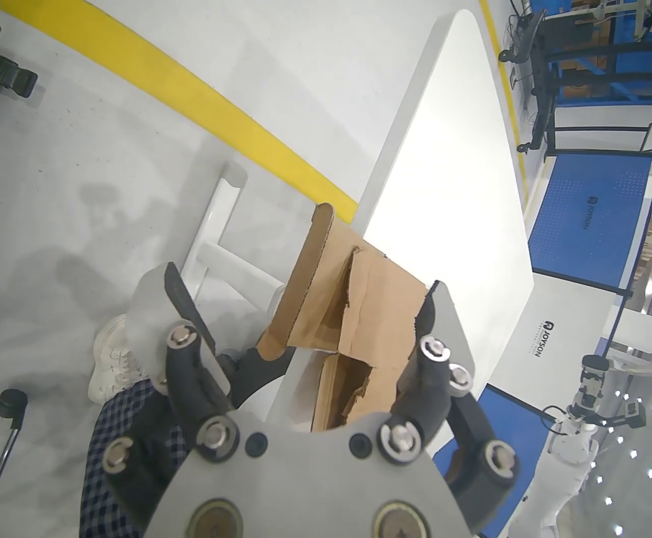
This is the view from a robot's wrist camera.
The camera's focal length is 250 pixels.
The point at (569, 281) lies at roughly 264.3 centimetres from the camera.
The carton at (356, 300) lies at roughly 15.5 centimetres from the camera.
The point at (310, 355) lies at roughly 15.7 centimetres from the camera.
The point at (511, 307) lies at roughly 67.3 centimetres from the camera.
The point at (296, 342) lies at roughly 14.1 centimetres from the camera.
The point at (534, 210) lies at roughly 307.9 centimetres from the camera.
